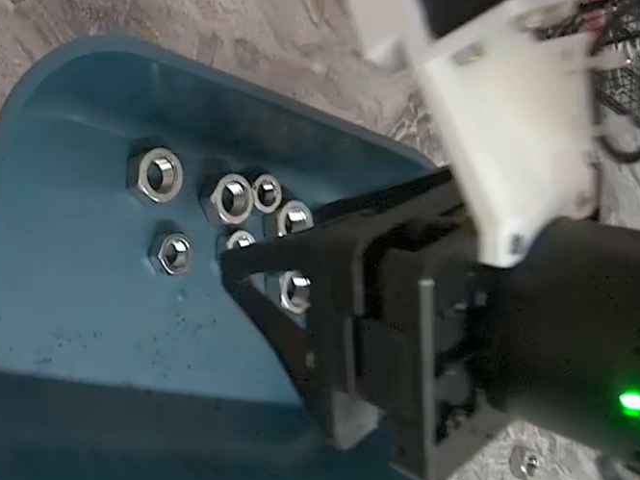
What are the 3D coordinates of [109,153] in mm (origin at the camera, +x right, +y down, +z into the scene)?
(-96, -36, 281)

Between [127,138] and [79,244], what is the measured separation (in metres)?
0.052

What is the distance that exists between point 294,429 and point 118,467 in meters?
0.114

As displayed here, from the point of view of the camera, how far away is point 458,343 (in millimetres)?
197

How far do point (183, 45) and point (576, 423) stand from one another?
21.9cm

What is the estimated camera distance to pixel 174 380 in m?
0.307

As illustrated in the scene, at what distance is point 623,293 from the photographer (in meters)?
0.184

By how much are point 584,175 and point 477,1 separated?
63mm

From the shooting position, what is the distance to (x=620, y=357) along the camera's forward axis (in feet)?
0.589

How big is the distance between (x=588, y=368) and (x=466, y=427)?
0.033m

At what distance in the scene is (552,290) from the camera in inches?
7.57

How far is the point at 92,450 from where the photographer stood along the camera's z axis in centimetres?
27.2

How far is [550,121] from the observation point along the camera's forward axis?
0.678 ft

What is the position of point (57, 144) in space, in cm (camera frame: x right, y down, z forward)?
(-11.4, -3.8, 26.2)

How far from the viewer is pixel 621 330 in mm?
181

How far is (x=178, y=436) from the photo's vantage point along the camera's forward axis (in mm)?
306

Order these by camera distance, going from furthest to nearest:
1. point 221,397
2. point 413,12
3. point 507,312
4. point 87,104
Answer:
point 221,397 > point 87,104 > point 507,312 > point 413,12

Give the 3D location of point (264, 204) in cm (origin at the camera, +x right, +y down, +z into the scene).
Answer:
(-3.1, -1.7, 33.9)

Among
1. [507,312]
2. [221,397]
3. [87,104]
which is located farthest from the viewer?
[221,397]

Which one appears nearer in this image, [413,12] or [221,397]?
[413,12]

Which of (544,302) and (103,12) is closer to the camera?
(544,302)

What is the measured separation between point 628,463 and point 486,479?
30.8 centimetres
